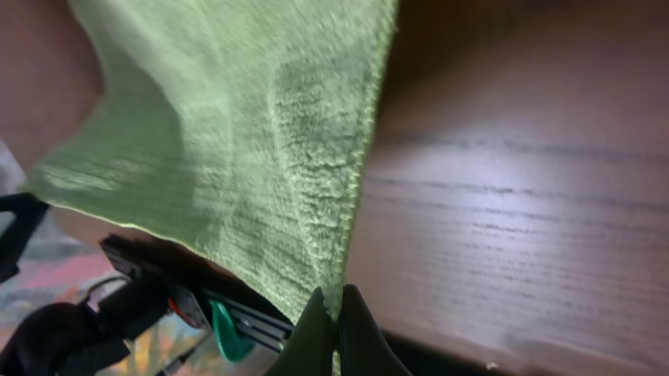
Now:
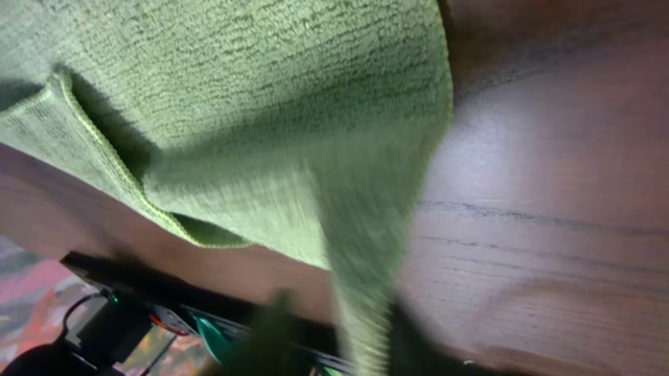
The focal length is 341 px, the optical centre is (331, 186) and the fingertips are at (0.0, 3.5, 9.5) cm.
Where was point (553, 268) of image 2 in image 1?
[589, 217]
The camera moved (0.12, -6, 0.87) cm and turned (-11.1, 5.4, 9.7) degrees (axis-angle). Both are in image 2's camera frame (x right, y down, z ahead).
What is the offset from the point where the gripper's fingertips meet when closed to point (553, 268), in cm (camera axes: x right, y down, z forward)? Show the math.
Match in image 1: (589, 217)
Lens distortion: small
Corrected for the turn = (589, 217) rotated by (11.1, -5.4, -9.7) degrees = (541, 112)
Parallax in y = 112 − 268 = -156 px
Pixels from centre = 112 − 186 = -74 px
Depth = (focal length × move down − pixels from centre × move ahead) ÷ parallax = (341 × (-6) − (-74) × 0.87) ÷ (-156) = (-2046 − (-64.38)) ÷ (-156) = -1981.62 ÷ (-156) = 12.7 cm
Right of the camera ≈ 8.4 cm
Down from the camera ≈ 3.1 cm
From the fingertips = (right, down, depth) − fingertips = (8.4, 3.1, 12.7) − (0.0, 3.5, 9.5) = (8.4, -0.4, 3.2) cm
If I closed now, would that point be between the fingertips? no
